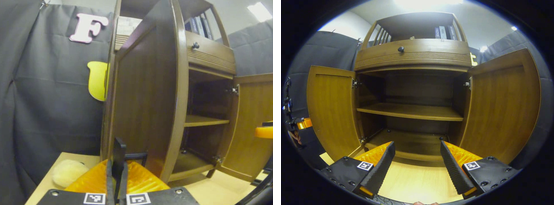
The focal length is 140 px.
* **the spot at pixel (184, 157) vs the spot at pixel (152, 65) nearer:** The spot at pixel (152, 65)
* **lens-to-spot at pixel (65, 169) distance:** 0.426 meters
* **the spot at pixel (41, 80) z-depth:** 0.703 meters
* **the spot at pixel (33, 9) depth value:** 0.554 meters
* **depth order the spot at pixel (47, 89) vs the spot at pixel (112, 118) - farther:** The spot at pixel (47, 89)
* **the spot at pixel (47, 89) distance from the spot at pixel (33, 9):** 0.800 meters
